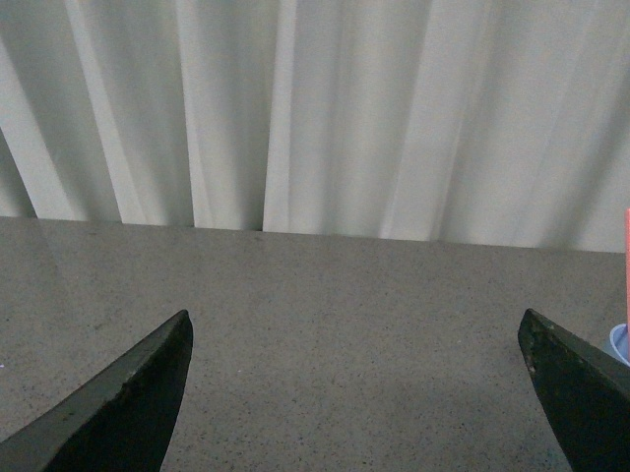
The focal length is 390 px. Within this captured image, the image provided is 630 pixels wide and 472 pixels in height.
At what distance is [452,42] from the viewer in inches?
19.55

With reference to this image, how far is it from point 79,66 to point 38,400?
452 millimetres

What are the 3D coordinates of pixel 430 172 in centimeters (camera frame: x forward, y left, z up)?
(59.7, -17.7, 10.6)

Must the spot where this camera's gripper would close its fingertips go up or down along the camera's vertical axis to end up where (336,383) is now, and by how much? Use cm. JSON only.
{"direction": "down", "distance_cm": 12.9}

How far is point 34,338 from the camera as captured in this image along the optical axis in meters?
0.455

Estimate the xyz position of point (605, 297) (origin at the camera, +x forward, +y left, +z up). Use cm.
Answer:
(55.4, -41.5, -7.9)

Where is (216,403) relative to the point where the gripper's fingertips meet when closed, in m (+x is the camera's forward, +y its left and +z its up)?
(0.288, 0.107, -0.140)

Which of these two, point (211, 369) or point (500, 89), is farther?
point (500, 89)

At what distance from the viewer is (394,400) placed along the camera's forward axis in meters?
0.398

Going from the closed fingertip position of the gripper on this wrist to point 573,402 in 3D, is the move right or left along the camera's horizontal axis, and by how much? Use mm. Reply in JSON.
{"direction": "right", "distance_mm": 45}

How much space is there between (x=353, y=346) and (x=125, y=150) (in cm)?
44.6

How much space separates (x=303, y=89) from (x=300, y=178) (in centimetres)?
13.4

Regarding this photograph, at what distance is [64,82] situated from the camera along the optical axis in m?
0.582

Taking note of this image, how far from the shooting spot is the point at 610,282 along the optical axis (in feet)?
1.921

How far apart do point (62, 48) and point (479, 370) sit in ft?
2.276

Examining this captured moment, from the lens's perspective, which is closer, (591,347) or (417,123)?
(591,347)

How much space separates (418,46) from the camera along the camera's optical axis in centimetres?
52.0

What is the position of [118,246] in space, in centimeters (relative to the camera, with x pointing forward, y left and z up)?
(63.5, 31.8, -0.7)

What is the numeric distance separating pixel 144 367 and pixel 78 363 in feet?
1.411

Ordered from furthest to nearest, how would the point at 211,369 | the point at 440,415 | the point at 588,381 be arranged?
the point at 211,369 > the point at 440,415 > the point at 588,381

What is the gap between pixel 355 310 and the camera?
0.514 meters

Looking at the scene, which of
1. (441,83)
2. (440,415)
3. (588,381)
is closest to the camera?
(588,381)

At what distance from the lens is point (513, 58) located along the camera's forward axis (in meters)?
0.508

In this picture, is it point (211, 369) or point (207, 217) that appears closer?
point (211, 369)

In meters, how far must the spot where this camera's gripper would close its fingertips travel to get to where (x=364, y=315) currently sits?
0.416

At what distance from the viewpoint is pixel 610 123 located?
561mm

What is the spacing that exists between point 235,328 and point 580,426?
0.433 metres
